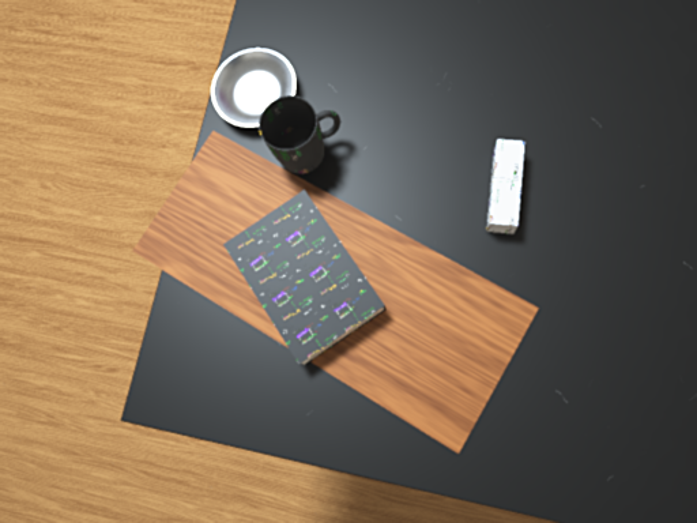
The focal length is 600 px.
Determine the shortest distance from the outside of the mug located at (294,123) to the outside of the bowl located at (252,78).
About 2 cm.
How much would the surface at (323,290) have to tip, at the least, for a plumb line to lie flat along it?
About 90°.
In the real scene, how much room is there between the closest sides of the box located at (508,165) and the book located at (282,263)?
About 17 cm.
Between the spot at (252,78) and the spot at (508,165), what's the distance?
About 41 cm.
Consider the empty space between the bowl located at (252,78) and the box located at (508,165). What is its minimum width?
About 30 cm.
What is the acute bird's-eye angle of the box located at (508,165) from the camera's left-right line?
About 82°.
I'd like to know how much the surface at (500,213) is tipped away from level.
About 0°.
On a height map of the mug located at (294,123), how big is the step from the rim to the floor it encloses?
About 9 cm.
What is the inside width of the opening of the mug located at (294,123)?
About 8 cm.
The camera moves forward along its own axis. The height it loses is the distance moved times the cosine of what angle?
About 15°.
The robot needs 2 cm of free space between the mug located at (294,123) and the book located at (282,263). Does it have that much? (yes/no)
Yes.
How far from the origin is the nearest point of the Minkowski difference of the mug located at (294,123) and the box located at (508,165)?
About 22 cm.
